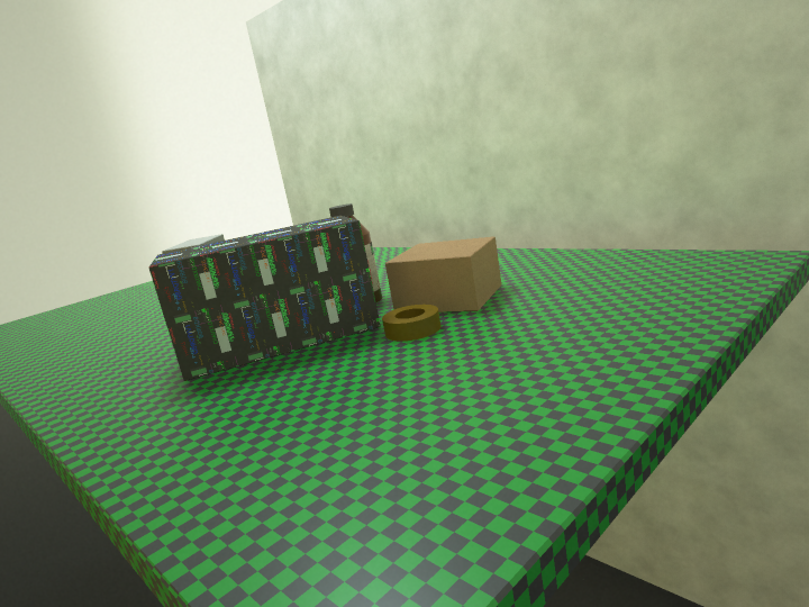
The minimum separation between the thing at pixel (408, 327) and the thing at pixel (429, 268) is 2.6 cm.
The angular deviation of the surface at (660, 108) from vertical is 0°.
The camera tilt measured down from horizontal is 16°.
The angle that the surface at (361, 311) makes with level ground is 90°.
